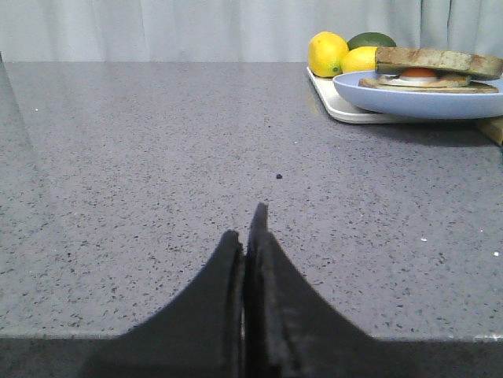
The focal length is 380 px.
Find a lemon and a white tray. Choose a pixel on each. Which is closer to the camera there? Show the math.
Lemon: at (328, 47), depth: about 60.1 cm
White tray: at (344, 112), depth: about 47.7 cm
Compare the depths: 47.7 < 60.1
Closer to the camera: white tray
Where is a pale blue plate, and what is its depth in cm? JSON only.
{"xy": [409, 104], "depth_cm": 38.2}
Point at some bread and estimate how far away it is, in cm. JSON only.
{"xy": [391, 59], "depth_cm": 44.0}
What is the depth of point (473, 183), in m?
0.33
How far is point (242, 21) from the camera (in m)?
0.72
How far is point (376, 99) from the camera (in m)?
0.40
